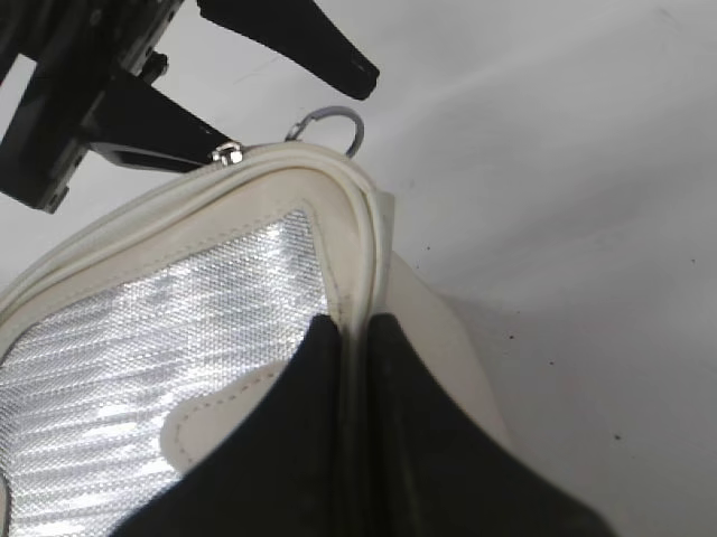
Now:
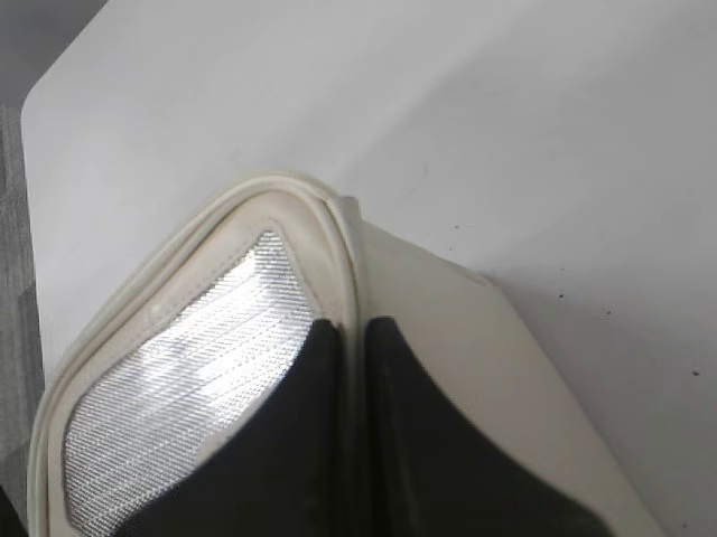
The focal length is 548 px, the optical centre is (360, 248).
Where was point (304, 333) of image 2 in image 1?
[309, 322]
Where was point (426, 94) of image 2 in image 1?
[443, 117]
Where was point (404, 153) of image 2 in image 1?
[407, 167]
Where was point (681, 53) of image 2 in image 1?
[690, 156]
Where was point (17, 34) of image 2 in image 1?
out of view
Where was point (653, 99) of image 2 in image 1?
[654, 190]
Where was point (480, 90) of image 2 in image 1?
[496, 130]
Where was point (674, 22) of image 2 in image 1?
[692, 127]
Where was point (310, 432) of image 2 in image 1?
on the gripper
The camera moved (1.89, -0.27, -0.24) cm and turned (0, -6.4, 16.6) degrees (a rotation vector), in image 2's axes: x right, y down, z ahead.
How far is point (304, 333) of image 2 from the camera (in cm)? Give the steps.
In image 1: (309, 322)
Lens distortion: small
Without the rotation = (309, 322) rotated by (0, 6.4, -16.6) degrees = (393, 325)
Parallax in x = 393 - 304 = 89 px
Pixels from centre = 393 - 360 = 33 px
Depth = (focal length * move right - pixels from centre * move ahead) / parallax = (548 * 1.89 - 33 * (-0.24)) / 89 = (1035.72 - (-7.92)) / 89 = 1043.64 / 89 = 11.7 cm
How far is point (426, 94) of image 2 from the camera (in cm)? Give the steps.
In image 1: (443, 117)
Lens distortion: small
Without the rotation = (443, 117) rotated by (0, 6.4, -16.6) degrees = (464, 87)
Parallax in x = 464 - 426 = 38 px
Pixels from centre = 464 - 360 = 104 px
Depth = (focal length * move right - pixels from centre * move ahead) / parallax = (548 * 1.89 - 104 * (-0.24)) / 38 = (1035.72 - (-24.96)) / 38 = 1060.68 / 38 = 27.9 cm
